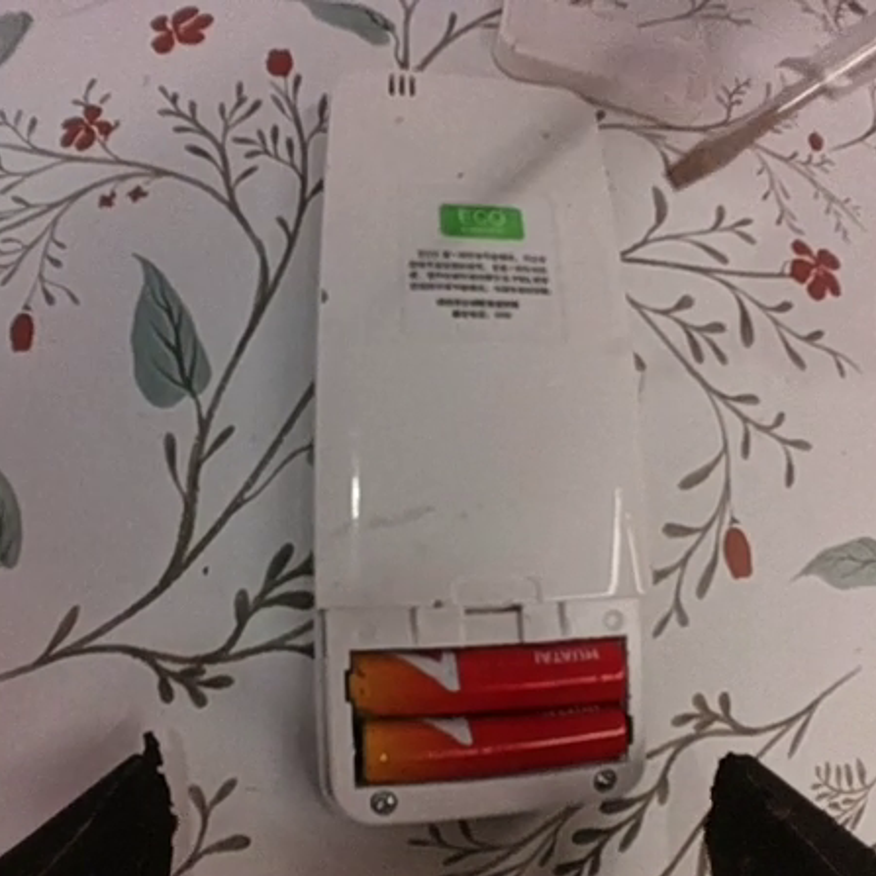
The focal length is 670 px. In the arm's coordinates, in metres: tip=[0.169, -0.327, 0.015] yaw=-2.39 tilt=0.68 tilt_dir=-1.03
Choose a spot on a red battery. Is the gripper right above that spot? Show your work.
Red battery: at (526, 677)
Where the gripper would land: (441, 799)
Error right in the image ≈ 0.012 m
Error up in the image ≈ 0.019 m
Image right, in the arm's axes = (cos(yaw), sin(yaw)) = (cos(-2.39), sin(-2.39)) = (-0.731, -0.683)
Image up, in the arm's axes = (-sin(yaw), cos(yaw)) = (0.683, -0.731)
Move = error right × image right + error up × image up = 0.012 × (-0.731, -0.683) + 0.019 × (0.683, -0.731) = (0.004, -0.022) m
Target = tip + move = (0.169, -0.327) + (0.004, -0.022) = (0.173, -0.349) m
Distance to move = √(0.004² + (-0.022)²) = 0.022 m
Lined up (within 0.02 m)? 0.022 ≥ 0.02, so no
